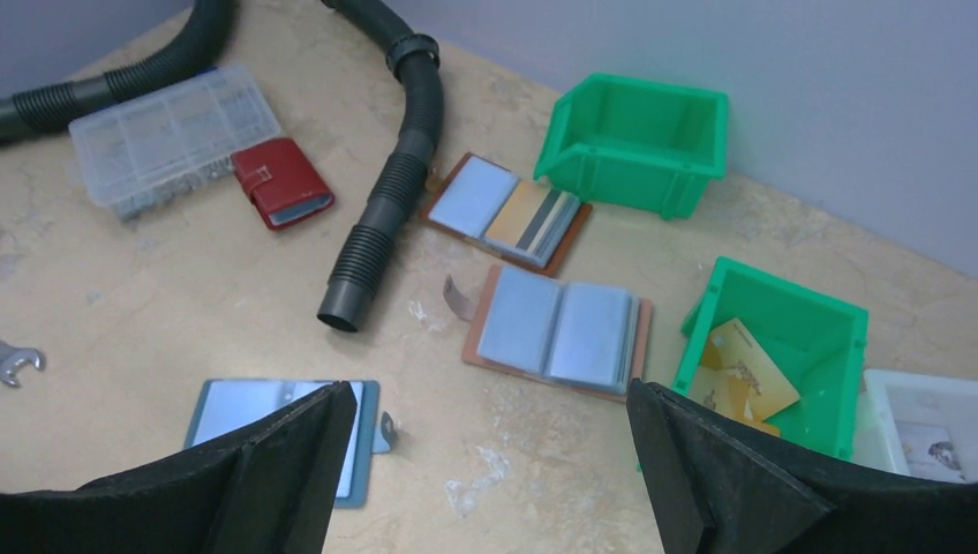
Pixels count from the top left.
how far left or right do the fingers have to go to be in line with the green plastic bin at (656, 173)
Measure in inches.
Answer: 6.4 inches to the right or so.
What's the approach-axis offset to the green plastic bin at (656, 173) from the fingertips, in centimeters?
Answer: About 34.6 centimeters along the axis.
